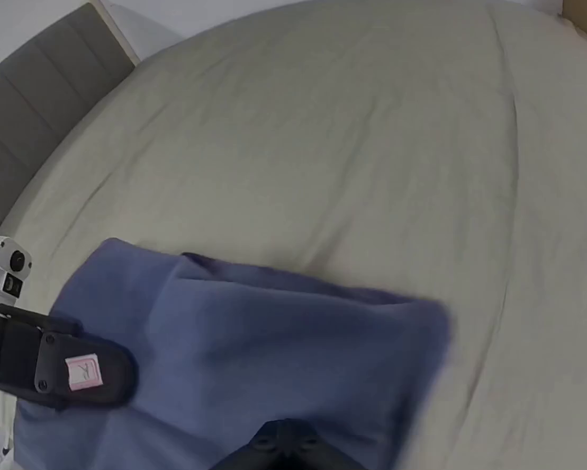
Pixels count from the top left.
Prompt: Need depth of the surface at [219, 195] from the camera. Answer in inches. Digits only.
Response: 10.3

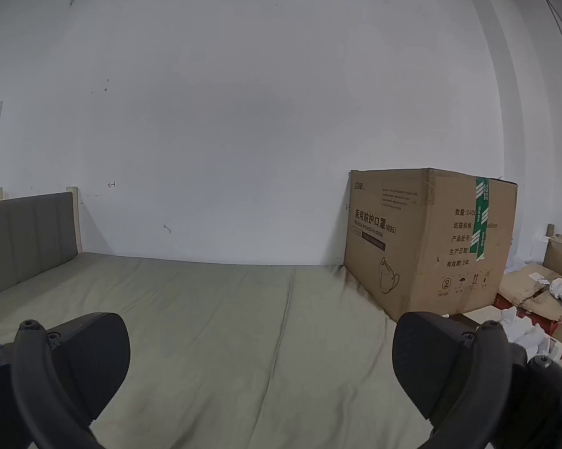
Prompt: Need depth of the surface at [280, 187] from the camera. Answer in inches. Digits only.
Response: 45.4

